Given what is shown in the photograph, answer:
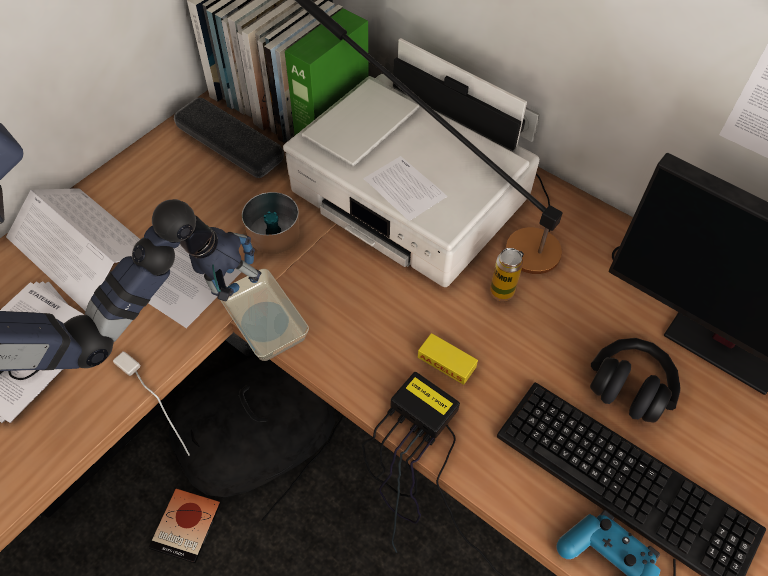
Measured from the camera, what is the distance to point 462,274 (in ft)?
5.206

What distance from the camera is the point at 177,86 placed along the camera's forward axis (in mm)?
1823

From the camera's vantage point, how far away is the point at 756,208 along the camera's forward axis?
117.3 cm

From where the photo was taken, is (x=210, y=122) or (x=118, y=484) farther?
(x=118, y=484)

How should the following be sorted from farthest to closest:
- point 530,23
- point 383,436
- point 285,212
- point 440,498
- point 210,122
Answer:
point 440,498 → point 210,122 → point 285,212 → point 530,23 → point 383,436

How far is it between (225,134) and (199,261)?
55.1 centimetres

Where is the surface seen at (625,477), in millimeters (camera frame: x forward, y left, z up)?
(1304, -435, -341)

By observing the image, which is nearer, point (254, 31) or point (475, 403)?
point (475, 403)

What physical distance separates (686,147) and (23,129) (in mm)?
1377

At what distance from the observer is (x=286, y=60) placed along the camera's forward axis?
1.600 meters

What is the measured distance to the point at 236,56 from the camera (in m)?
1.711

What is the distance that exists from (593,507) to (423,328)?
47.5 cm

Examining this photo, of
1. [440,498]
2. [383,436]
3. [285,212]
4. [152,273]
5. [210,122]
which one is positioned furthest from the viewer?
[440,498]

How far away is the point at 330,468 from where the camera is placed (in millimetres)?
2090

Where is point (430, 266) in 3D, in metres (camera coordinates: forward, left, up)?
(1.533, -0.098, 0.046)

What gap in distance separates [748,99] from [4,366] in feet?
4.411

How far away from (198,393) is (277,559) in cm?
51.6

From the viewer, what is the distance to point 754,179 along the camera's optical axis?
1.420 meters

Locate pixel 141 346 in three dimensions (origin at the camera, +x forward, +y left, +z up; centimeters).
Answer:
(147.5, 49.4, -11.9)

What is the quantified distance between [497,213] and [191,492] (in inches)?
46.58

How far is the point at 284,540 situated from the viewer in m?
1.974

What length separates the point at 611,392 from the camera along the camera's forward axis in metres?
1.352
